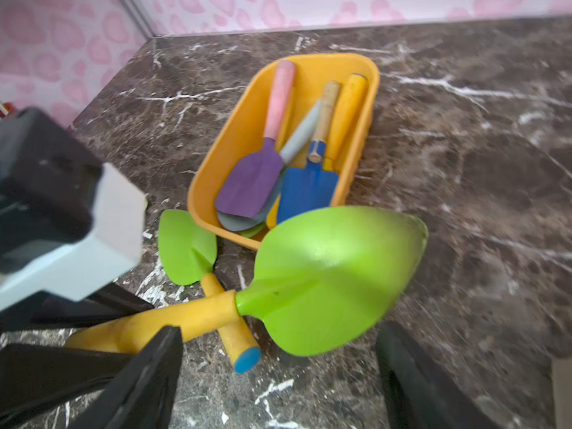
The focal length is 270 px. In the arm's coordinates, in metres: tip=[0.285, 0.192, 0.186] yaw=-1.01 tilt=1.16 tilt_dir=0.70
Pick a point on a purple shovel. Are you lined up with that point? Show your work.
Purple shovel: at (240, 199)
Where the gripper would land if it went straight down: (338, 387)
Error right in the picture ≈ -0.084 m
Error up in the picture ≈ 0.165 m
Picture right, in the arm's axes = (cos(yaw), sin(yaw)) = (cos(-1.01), sin(-1.01)) = (0.532, -0.847)
Picture up, in the arm's axes = (-sin(yaw), cos(yaw)) = (0.847, 0.532)
Move = error right · picture right + error up · picture up = -0.084 · (0.532, -0.847) + 0.165 · (0.847, 0.532) = (0.095, 0.159) m
Goal = tip + move = (0.285, 0.192) + (0.095, 0.159) = (0.380, 0.351) m
Distance to move = √(0.095² + 0.159²) = 0.185 m
Lined up (within 0.02 m)? 0.185 ≥ 0.02, so no
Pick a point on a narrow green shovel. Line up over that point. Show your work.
Narrow green shovel: at (338, 259)
Where the gripper would land if it went straight down: (338, 387)
Error right in the picture ≈ 0.023 m
Error up in the picture ≈ 0.044 m
Picture right, in the arm's axes = (cos(yaw), sin(yaw)) = (cos(-1.01), sin(-1.01)) = (0.532, -0.847)
Picture up, in the arm's axes = (-sin(yaw), cos(yaw)) = (0.847, 0.532)
Move = error right · picture right + error up · picture up = 0.023 · (0.532, -0.847) + 0.044 · (0.847, 0.532) = (0.050, 0.004) m
Goal = tip + move = (0.285, 0.192) + (0.050, 0.004) = (0.335, 0.196) m
Distance to move = √(0.050² + 0.004²) = 0.050 m
Already lined up (within 0.02 m)? 0.050 ≥ 0.02, so no
